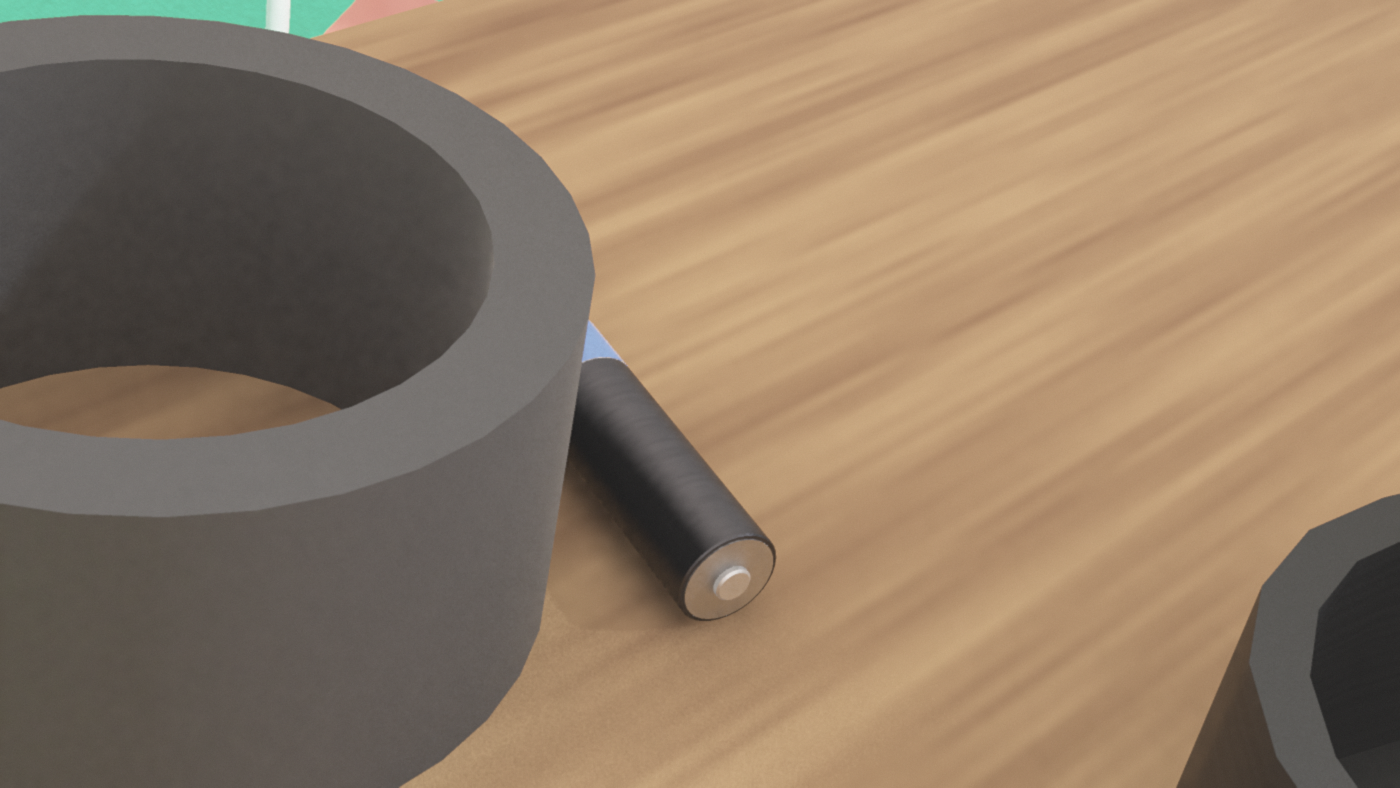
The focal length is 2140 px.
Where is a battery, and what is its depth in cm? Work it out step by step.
Position in the image: (663, 491)
Edges: (608, 511), (690, 444)
Span in pixels = sqrt((690 - 608)^2 + (511 - 444)^2) = 106 px
Actual span: about 1.4 cm
Distance = focal length * actual span / span in pixels = 2140 * 1.4 / 106 = 28.3 cm
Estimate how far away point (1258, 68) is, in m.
0.430
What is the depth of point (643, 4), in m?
0.409
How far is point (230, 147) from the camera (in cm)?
27.6
